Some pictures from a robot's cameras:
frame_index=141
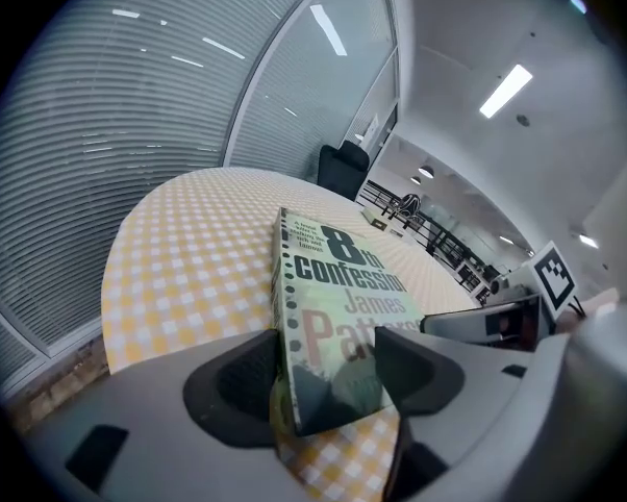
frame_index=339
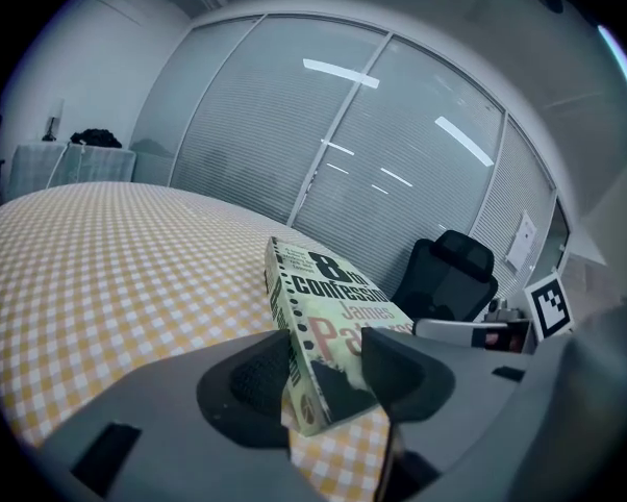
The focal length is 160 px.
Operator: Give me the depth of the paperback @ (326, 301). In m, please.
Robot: 0.15 meters
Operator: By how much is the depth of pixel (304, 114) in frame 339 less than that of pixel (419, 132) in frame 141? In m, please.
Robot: 1.60 meters
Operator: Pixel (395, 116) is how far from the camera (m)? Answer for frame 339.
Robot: 0.69 meters
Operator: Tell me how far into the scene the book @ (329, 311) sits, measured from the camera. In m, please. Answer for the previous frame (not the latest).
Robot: 0.11 meters
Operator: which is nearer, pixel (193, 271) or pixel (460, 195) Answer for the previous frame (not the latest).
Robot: Pixel (193, 271)
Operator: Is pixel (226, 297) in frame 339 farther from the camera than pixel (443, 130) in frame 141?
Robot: No
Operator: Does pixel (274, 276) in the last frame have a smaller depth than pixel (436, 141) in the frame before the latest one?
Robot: Yes
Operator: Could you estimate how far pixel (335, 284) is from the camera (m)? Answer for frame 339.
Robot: 0.20 meters
